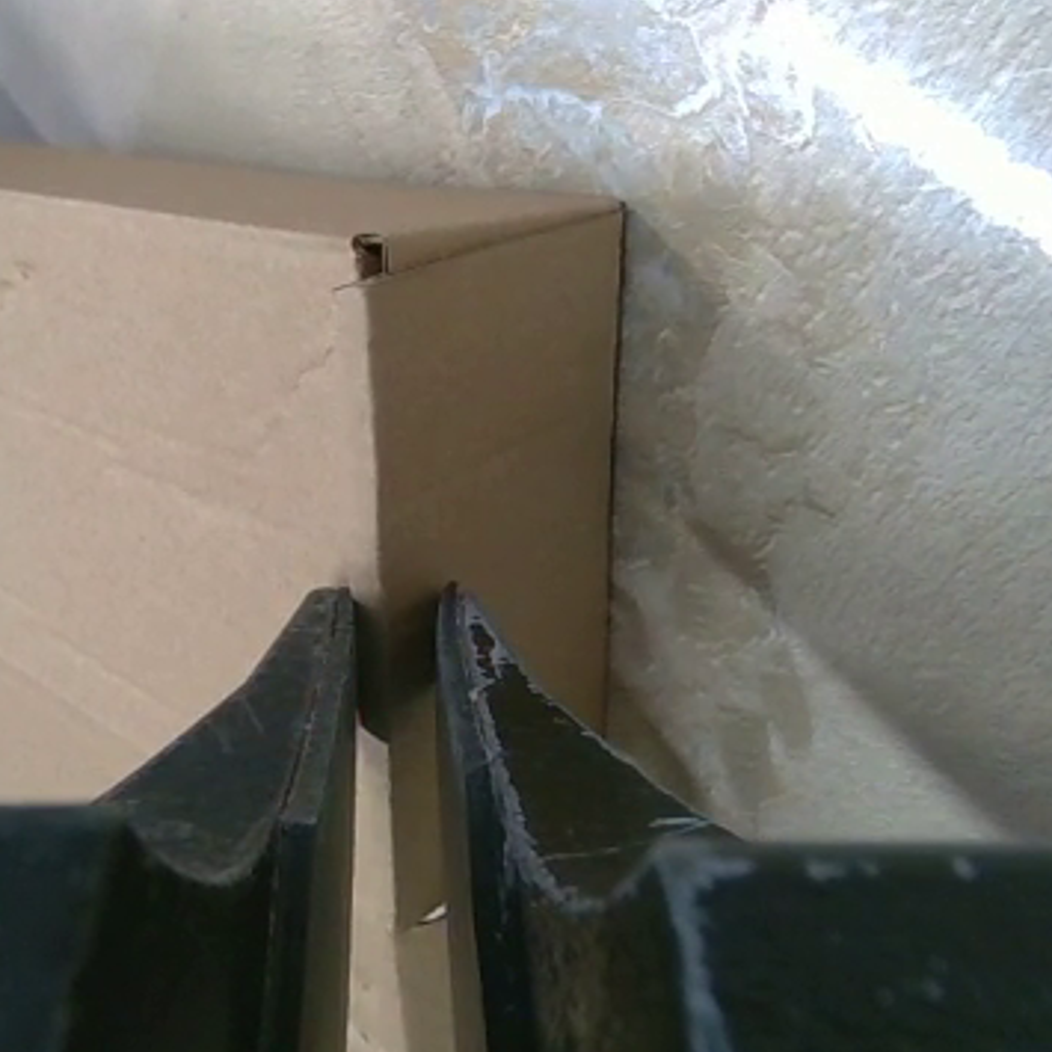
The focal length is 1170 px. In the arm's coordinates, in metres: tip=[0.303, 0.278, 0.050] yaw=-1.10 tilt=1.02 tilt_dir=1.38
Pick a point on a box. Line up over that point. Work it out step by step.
Box: at (146, 398)
Spot straight below the gripper: (559, 556)
Error right in the picture ≈ -0.040 m
Error up in the picture ≈ 0.021 m
Picture right, in the arm's axes = (cos(yaw), sin(yaw)) = (cos(-1.10), sin(-1.10)) = (0.454, -0.891)
Picture up, in the arm's axes = (-sin(yaw), cos(yaw)) = (0.891, 0.454)
Move = error right × picture right + error up × picture up = -0.040 × (0.454, -0.891) + 0.021 × (0.891, 0.454) = (0.001, 0.045) m
Goal = tip + move = (0.303, 0.278) + (0.001, 0.045) = (0.304, 0.323) m
Length of the move = √(0.001² + 0.045²) = 0.045 m
Already lined up (within 0.02 m)? 0.045 ≥ 0.02, so no
